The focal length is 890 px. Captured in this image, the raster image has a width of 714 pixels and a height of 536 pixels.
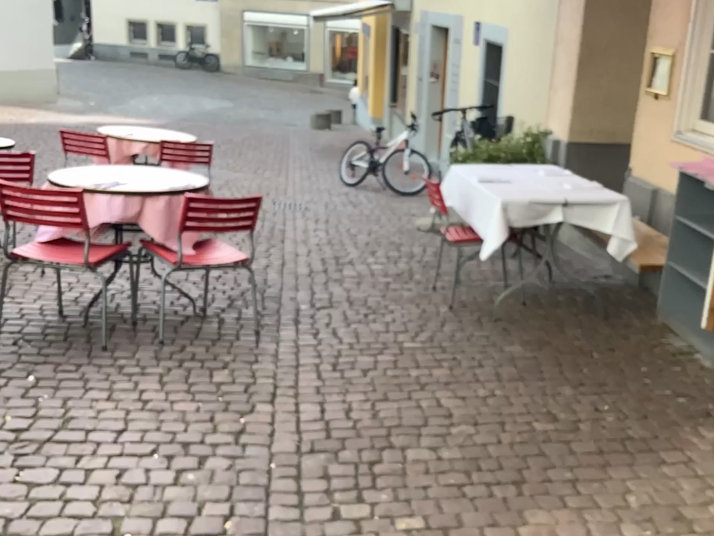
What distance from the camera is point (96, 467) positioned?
3004 millimetres

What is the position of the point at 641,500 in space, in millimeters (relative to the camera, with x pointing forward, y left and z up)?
(2842, -926, -759)

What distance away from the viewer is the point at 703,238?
453cm

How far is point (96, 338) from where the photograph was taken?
447 centimetres

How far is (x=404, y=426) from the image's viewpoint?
3486 mm

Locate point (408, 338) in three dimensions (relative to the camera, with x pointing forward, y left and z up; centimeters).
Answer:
(467, -27, -37)

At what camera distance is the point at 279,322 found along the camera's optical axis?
493 centimetres

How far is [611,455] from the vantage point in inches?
126

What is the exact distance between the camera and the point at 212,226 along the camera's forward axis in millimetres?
4530

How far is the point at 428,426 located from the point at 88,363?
5.28ft

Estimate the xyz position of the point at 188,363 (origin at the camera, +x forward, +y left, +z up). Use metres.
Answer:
(4.17, 0.78, -0.44)

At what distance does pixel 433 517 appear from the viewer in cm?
272

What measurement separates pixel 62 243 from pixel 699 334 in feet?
10.7

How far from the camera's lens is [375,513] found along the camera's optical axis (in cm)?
275
